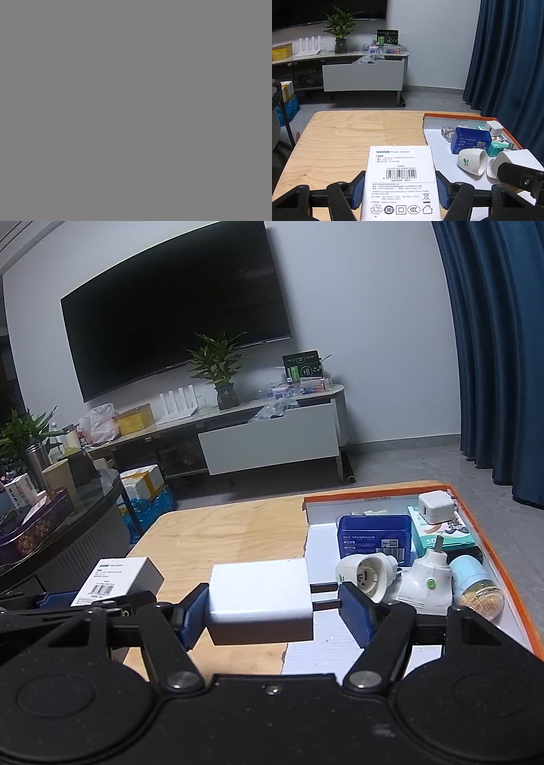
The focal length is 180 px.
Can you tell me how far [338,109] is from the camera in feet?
4.482

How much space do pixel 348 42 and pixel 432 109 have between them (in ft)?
3.322

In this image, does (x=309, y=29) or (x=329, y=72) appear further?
(x=309, y=29)

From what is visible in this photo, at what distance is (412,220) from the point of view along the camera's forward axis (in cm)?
10.3

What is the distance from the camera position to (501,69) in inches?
50.49

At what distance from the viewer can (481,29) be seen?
1439 mm

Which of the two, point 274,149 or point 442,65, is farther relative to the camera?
point 442,65

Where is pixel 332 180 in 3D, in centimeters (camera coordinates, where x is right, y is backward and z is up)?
(-14.1, -28.6, -12.7)

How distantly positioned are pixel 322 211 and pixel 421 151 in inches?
8.30

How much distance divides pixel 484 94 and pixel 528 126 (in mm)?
594

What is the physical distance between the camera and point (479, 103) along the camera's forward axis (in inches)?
63.67

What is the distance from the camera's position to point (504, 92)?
1.232 m

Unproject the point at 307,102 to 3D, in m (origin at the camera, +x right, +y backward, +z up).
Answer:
(-0.922, -1.430, 0.102)

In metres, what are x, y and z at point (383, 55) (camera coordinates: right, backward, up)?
(-0.185, -1.287, 0.424)

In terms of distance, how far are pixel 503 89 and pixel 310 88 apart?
1563mm

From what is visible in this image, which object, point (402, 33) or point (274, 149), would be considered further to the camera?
point (402, 33)

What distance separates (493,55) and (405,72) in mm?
812

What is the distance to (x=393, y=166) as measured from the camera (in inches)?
5.55

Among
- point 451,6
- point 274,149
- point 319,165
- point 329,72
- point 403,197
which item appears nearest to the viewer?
point 403,197

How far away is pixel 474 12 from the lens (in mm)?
1518

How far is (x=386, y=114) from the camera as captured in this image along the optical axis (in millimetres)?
548

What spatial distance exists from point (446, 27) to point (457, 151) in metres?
1.533

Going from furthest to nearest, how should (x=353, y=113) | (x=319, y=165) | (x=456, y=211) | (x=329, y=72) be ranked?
1. (x=329, y=72)
2. (x=353, y=113)
3. (x=319, y=165)
4. (x=456, y=211)
